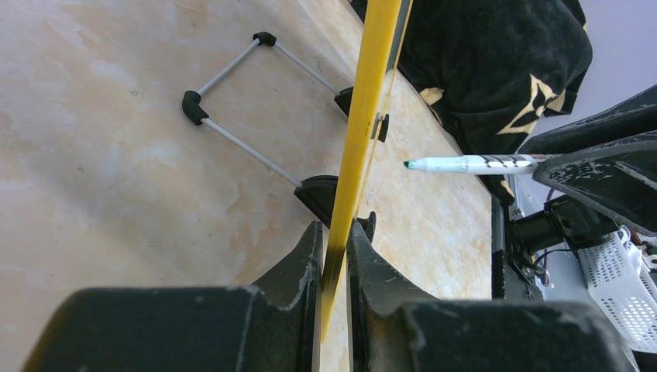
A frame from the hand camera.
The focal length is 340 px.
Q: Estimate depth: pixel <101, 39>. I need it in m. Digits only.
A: 0.208
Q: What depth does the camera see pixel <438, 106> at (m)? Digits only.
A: 0.617
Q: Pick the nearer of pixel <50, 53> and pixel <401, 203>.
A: pixel <50, 53>
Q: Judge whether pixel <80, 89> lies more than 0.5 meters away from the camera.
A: No
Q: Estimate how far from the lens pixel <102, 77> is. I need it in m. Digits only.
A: 0.197
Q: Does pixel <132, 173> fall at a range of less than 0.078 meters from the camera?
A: No
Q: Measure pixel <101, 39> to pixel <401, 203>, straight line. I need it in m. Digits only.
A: 0.303
